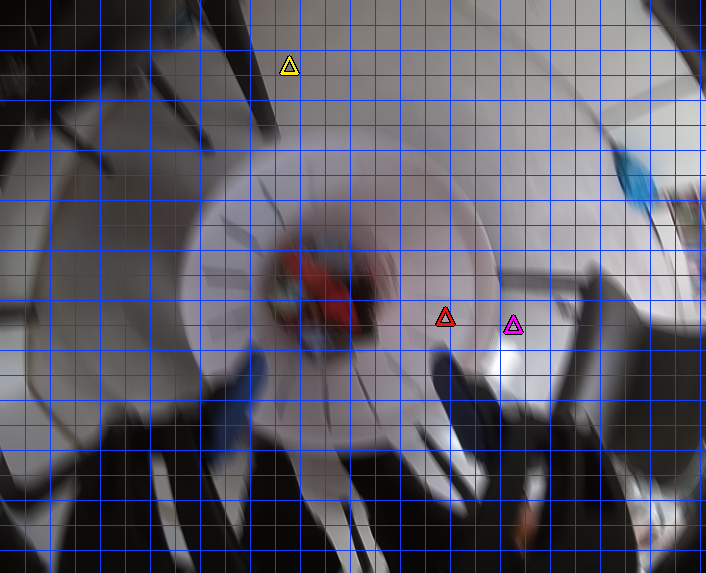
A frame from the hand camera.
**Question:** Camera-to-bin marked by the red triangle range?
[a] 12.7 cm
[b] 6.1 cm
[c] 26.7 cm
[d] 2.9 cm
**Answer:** c

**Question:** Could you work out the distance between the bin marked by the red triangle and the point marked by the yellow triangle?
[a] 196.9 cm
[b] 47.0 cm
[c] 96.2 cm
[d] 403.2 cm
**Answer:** c

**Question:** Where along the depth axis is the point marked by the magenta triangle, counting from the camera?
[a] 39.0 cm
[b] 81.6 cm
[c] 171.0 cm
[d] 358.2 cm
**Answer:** b

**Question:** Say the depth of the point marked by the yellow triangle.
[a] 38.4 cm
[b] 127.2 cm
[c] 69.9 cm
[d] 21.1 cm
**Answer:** c

